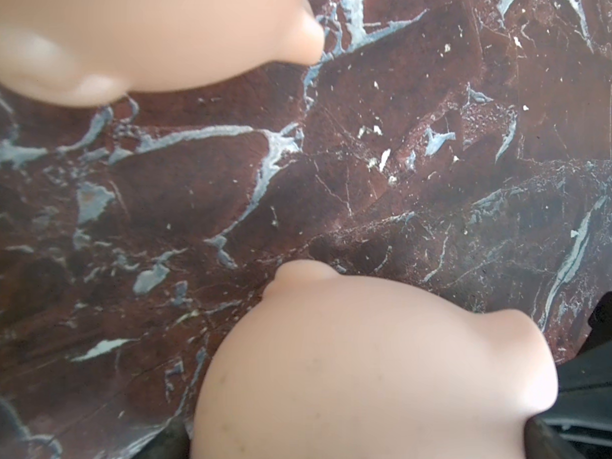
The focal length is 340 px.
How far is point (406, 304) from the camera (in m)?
0.091
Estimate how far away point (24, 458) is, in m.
0.112
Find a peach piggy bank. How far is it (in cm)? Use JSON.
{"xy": [371, 395], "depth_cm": 7.5}
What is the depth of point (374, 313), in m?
0.087
